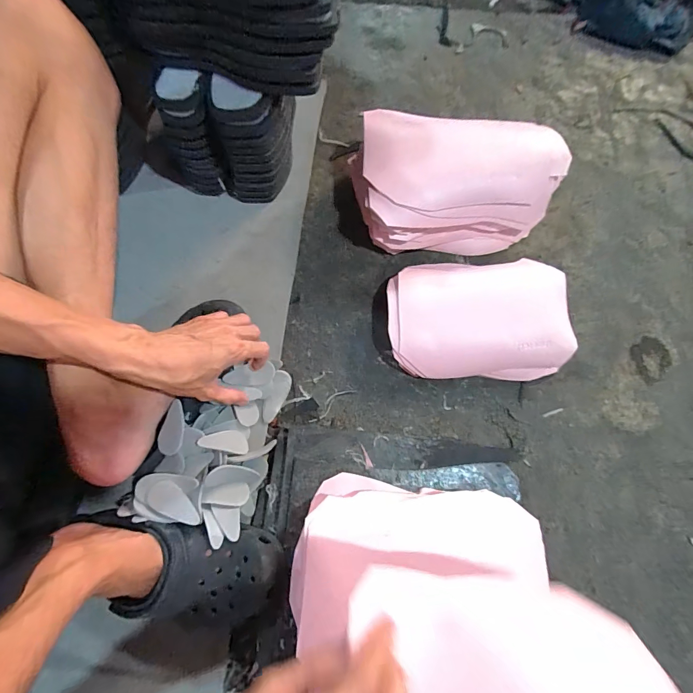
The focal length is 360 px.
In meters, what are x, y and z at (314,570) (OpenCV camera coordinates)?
(-0.034, 0.236, 0.374)

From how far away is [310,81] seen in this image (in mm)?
446

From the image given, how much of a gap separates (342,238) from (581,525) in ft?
1.77

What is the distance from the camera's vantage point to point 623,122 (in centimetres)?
66.1

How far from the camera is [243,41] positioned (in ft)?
1.38

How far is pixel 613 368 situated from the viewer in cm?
54.3

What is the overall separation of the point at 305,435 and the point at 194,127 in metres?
0.44

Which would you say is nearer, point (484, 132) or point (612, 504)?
point (612, 504)

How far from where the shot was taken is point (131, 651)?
0.42 metres

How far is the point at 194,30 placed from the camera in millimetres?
426

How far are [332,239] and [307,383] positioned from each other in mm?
245

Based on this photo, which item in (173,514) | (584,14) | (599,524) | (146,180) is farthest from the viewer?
(584,14)

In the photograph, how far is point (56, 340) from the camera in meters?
0.32

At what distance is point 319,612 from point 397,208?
50.5 cm

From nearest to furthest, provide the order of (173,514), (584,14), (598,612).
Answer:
1. (598,612)
2. (173,514)
3. (584,14)

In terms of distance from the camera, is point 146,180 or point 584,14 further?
point 584,14

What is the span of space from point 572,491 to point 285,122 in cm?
66.5

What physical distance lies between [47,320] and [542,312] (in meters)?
0.58

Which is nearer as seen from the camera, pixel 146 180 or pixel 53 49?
pixel 53 49

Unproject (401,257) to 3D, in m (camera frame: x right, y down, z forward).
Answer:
(0.091, -0.147, 0.588)

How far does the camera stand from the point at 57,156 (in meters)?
0.36

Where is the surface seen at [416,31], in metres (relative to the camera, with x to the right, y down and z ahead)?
(0.143, -0.642, 0.724)

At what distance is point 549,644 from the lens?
29.4cm
